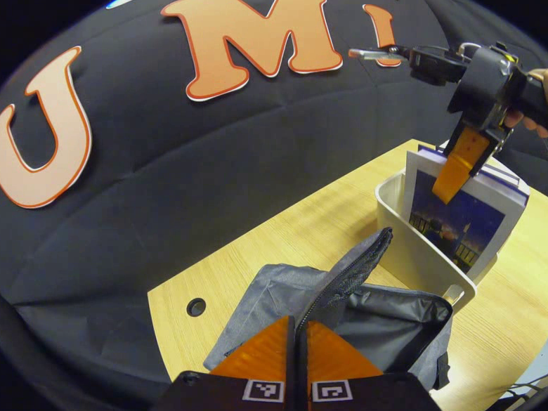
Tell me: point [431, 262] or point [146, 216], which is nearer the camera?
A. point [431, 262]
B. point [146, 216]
A.

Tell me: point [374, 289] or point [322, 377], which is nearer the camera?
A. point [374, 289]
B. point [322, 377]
B.

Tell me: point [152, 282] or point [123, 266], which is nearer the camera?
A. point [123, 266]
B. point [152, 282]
A.

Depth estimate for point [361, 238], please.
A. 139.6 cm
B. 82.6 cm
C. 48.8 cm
C.

